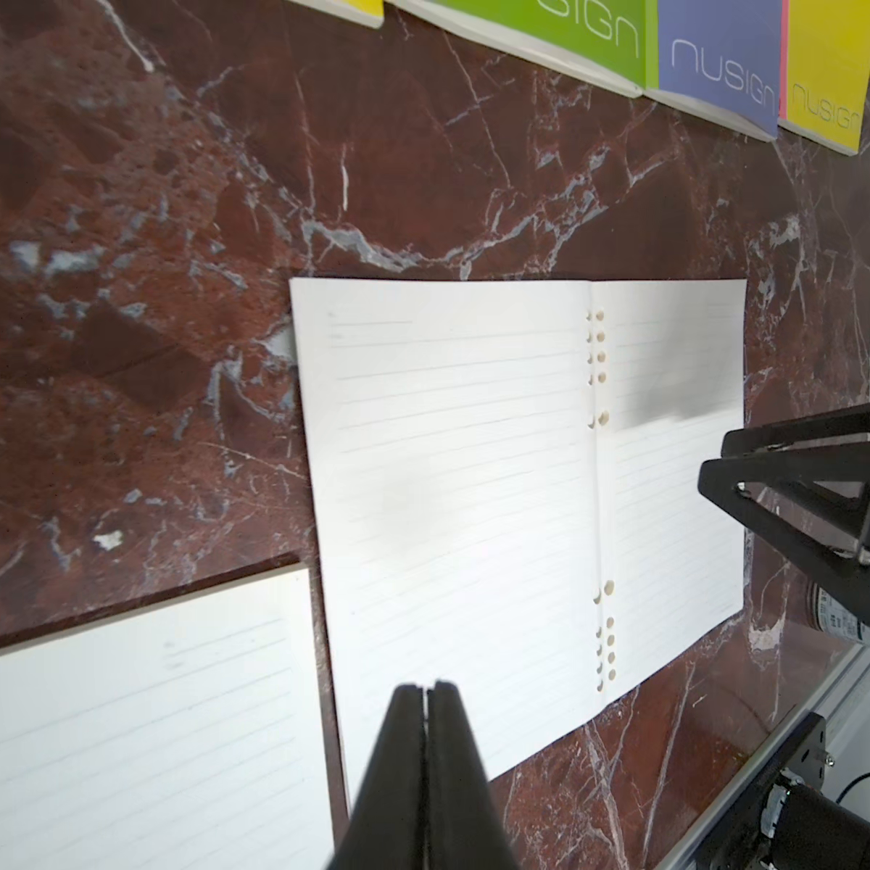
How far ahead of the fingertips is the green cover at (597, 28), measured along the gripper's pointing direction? 20.4 centimetres.
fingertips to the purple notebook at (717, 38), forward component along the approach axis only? 26.9 centimetres.
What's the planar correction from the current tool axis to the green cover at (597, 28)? 7.5 centimetres to the right, 14.0 centimetres up.
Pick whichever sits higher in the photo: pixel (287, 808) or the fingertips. The fingertips.
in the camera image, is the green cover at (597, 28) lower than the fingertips No.
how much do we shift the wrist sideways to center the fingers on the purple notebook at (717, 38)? 16.0 centimetres to the right.
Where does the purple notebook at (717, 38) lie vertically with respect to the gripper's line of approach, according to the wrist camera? 14.9 centimetres up.
